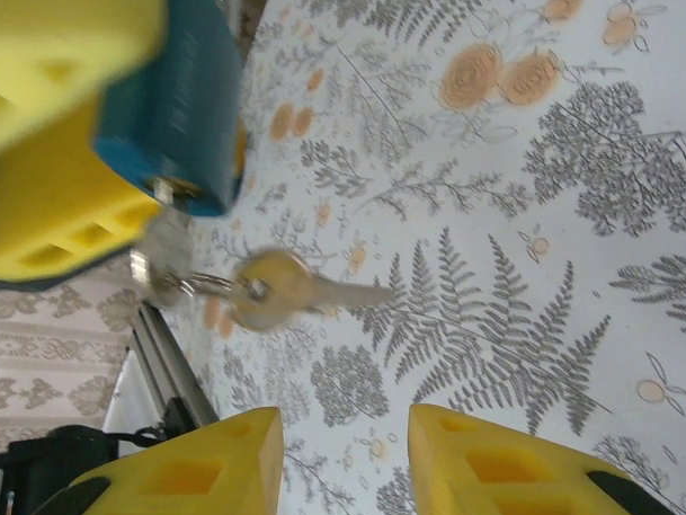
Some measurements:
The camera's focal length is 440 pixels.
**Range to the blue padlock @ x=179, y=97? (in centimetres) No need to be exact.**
approximately 7 cm

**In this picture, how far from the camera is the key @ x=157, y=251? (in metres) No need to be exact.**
approximately 0.08 m

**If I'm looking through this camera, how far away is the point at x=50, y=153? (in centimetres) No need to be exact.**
approximately 10 cm

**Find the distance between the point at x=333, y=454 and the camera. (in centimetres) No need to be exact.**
approximately 28 cm

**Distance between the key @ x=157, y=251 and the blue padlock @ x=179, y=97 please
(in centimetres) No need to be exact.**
approximately 3 cm

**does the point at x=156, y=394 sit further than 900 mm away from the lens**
no

